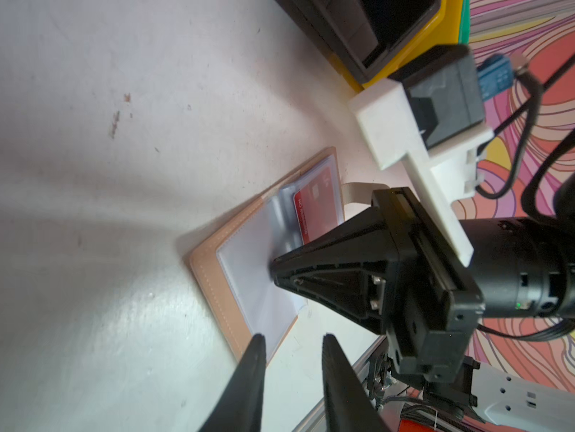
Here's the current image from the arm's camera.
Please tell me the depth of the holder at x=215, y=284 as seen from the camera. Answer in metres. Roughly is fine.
0.13 metres

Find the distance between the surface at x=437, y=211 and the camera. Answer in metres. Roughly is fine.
0.11 metres

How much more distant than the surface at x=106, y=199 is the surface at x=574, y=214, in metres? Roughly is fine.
0.02 metres

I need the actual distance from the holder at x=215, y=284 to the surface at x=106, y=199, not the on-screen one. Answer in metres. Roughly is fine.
0.06 metres

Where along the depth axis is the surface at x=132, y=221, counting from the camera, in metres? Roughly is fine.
0.10 metres

